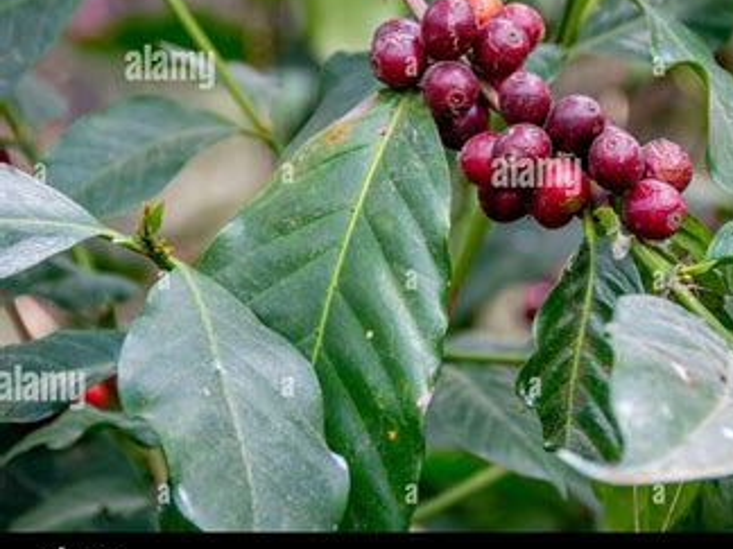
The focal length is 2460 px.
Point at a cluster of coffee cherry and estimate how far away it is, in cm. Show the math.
Location: (535, 123)
Endpoints: (390, 21), (673, 233)
Apparent size = sqrt((673 - 390)^2 + (233 - 21)^2) = 354 px
Physical size ≈ 7.5 cm
Distance from the camera = focal length * physical size / apparent size = 2460 * 7.5 / 354 = 52.1 cm
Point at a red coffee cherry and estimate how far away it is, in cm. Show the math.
Location: (399, 53)
Endpoints: (399, 19), (399, 86)
Apparent size = 86 - 19 = 67 px
Physical size ≈ 1.5 cm
Distance from the camera = focal length * physical size / apparent size = 2460 * 1.5 / 67 = 55.1 cm
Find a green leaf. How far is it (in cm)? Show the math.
Location: (358, 285)
Endpoints: (345, 123), (381, 529)
Apparent size = sqrt((381 - 345)^2 + (529 - 123)^2) = 408 px
Physical size ≈ 8.8 cm
Distance from the camera = focal length * physical size / apparent size = 2460 * 8.8 / 408 = 53.1 cm
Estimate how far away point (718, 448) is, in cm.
43.4
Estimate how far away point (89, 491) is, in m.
0.66
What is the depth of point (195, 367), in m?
0.50
